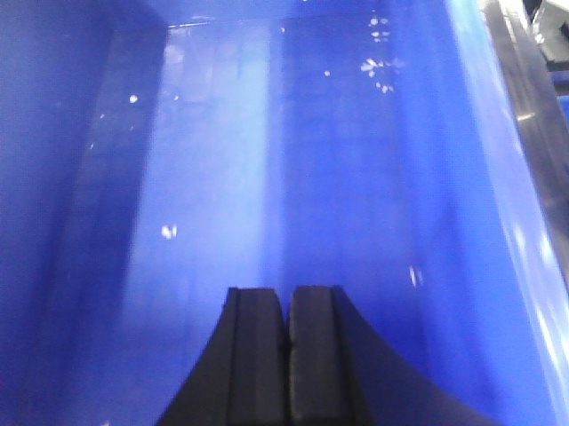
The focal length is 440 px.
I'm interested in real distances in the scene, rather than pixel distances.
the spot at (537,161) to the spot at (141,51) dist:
42 cm.
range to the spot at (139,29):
53 cm.
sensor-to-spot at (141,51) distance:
51 cm.
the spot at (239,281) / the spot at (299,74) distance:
24 cm.
